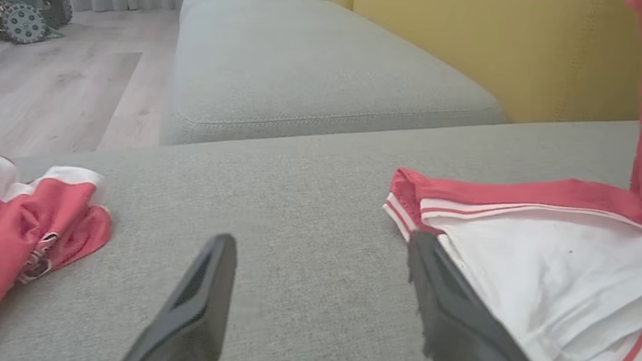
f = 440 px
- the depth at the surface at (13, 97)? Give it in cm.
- 163.3 cm
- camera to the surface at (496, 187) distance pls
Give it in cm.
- 31.1 cm
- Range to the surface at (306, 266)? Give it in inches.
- 11.0 in
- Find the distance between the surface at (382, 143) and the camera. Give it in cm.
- 46.8 cm
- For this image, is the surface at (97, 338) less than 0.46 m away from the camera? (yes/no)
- yes
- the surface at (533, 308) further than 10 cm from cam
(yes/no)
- yes
